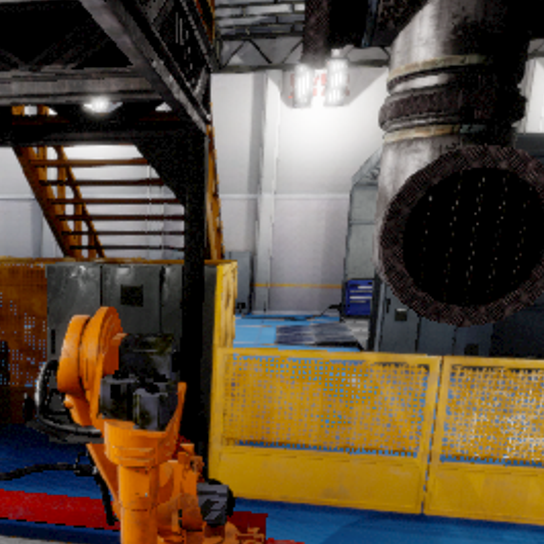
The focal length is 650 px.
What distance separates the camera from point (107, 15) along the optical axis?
3.04 meters

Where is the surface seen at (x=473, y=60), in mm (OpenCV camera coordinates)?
(679, -714, 2806)

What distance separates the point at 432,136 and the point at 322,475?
13.9 ft

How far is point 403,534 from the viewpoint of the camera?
5.74m

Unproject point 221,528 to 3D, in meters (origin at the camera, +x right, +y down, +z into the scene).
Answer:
(-0.28, 1.48, 3.60)

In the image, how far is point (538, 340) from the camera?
14.8 meters

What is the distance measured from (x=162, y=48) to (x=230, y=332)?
4.24m

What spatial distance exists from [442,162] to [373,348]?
499 inches

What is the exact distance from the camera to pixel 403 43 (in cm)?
293

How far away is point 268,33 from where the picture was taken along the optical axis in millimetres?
24219

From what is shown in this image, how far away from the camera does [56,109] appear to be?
264 inches

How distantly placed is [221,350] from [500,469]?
2.73 m

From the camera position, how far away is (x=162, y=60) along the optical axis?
4.37 m

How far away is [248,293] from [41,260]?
15.8m

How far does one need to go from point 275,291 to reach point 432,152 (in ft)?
71.1

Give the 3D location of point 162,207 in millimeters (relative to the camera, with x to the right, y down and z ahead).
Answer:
(-4067, -2169, 24265)

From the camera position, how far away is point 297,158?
79.8 feet

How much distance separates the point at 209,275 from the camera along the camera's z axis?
7472mm
